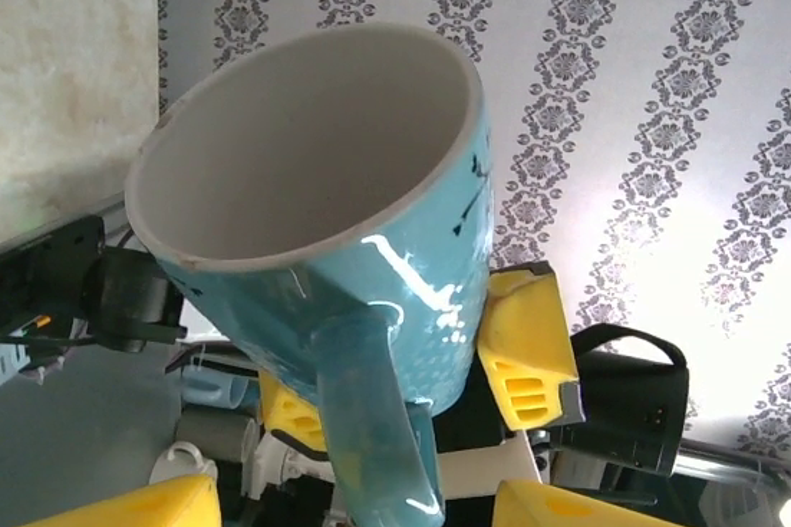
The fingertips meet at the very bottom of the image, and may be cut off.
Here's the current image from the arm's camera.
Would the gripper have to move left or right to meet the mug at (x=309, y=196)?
Relative to the end effector, the mug at (x=309, y=196) falls on the left.
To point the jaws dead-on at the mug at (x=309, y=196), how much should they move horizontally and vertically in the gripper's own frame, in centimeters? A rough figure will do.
The in-plane displacement from the gripper axis to the mug at (x=309, y=196) amounts to 1 centimeter left and 3 centimeters up.
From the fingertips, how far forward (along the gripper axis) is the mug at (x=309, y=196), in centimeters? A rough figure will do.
Along where the gripper points, the separation between its tips and the mug at (x=309, y=196) is 8 centimeters.
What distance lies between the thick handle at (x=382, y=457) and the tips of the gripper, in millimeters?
The thick handle at (x=382, y=457) is located 9 millimeters from the end effector's fingertips.
